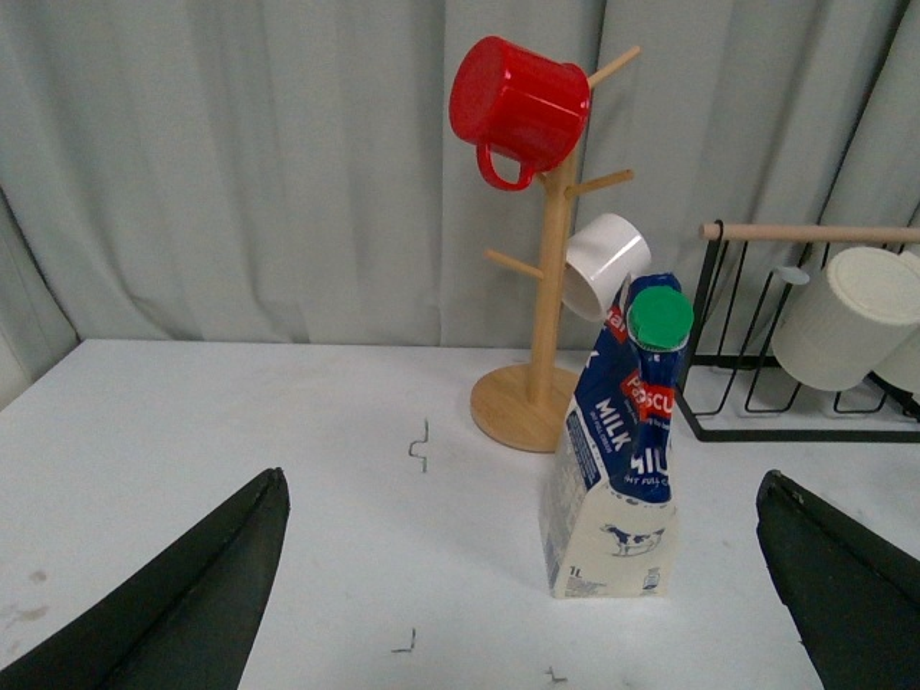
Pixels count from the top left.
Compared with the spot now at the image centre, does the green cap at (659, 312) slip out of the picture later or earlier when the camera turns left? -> earlier
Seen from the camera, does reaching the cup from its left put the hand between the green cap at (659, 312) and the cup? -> no
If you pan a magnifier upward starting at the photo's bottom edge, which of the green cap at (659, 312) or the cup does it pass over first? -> the green cap
